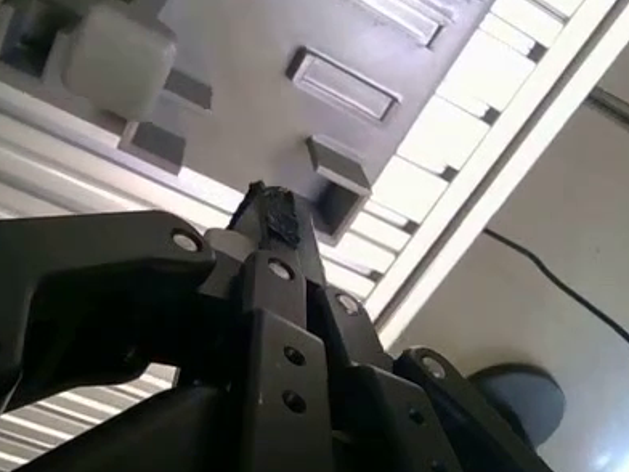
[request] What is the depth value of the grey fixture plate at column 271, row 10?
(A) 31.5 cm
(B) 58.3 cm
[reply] A
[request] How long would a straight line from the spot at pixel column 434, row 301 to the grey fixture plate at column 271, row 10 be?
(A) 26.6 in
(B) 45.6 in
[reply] B
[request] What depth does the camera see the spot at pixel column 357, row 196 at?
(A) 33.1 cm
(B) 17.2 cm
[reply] A
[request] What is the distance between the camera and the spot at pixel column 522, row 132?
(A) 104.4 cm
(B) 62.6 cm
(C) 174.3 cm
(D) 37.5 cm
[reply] D
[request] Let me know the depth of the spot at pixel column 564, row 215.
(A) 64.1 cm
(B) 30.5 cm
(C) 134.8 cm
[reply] C
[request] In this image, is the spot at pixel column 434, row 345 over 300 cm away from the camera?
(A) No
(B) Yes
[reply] A
